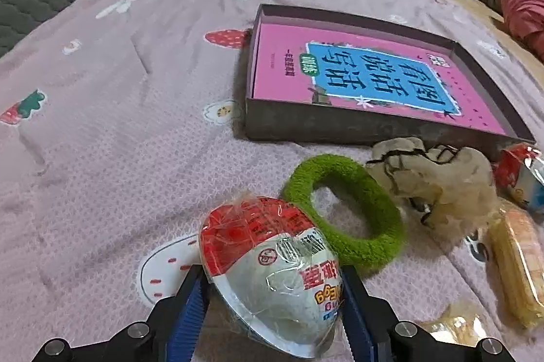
Q: Tell me the distance between the camera and the box. Use a full sentence.
A: Looking through the camera, the box is about 300 millimetres away.
Q: Which is closest to the camera between the bread packet and the wrapped egg? Use a full sentence.
A: In this photo, of the bread packet and the wrapped egg, the one closer to the camera is the wrapped egg.
Q: Let's figure out how wide the wrapped egg is. Use a full sentence.
A: Side to side, the width of the wrapped egg is about 42 millimetres.
Q: Say how far the box located at (377, 76) is from the bread packet located at (523, 267). Use a full sentence.
A: The segment joining the box and the bread packet has a length of 245 millimetres.
